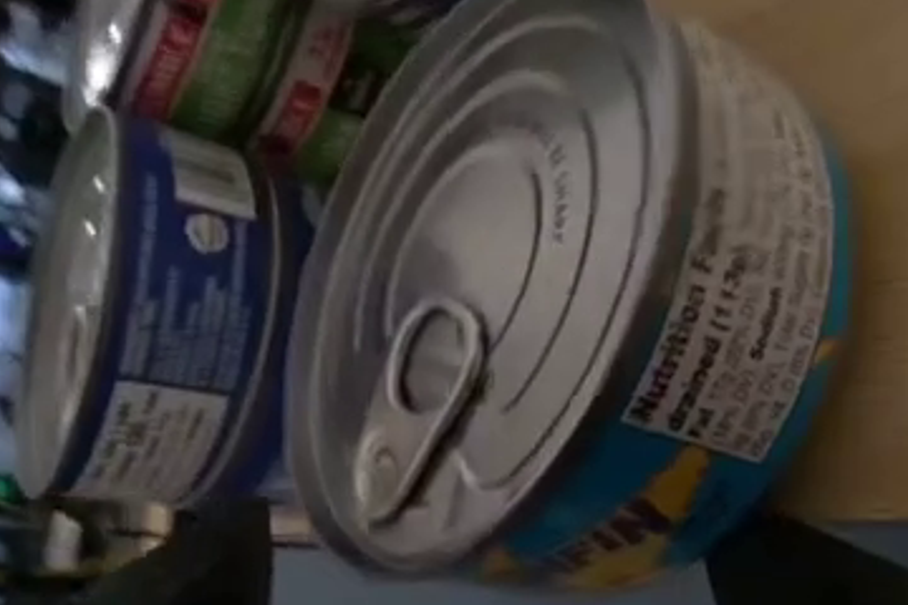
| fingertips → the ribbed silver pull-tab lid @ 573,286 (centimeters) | 4 |
